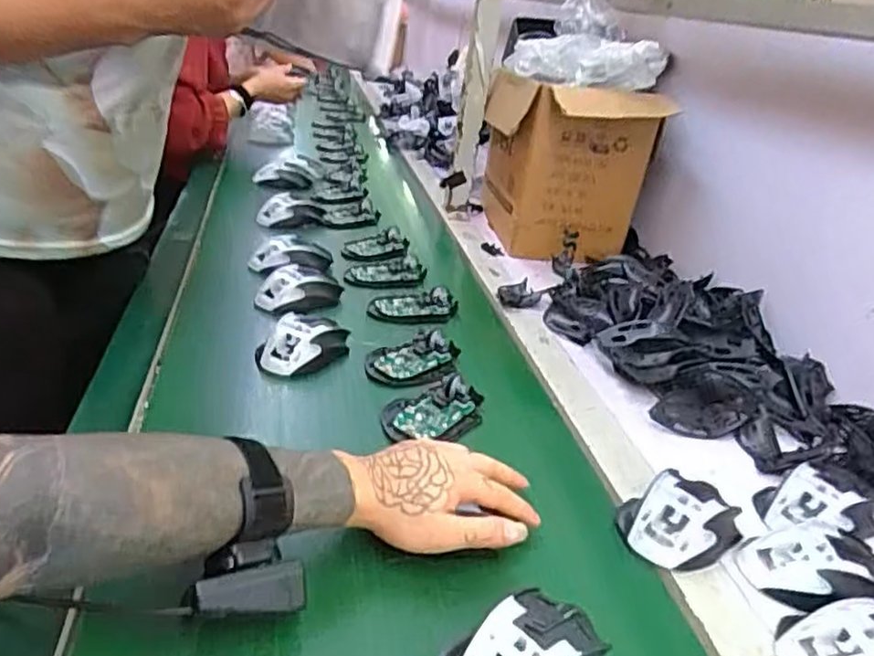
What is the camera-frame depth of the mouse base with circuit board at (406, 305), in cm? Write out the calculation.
Edge pixels: (366, 310), (458, 304)
Actual size across the line of sight ~ 11.5 cm
Apparent size = sqrt((458 - 366)**2 + (310 - 304)**2) = 92 px
Focal length ~ 700 px
Distance = focal length * actual size / apparent size = 700 * 11.5 / 92 = 87.5 cm
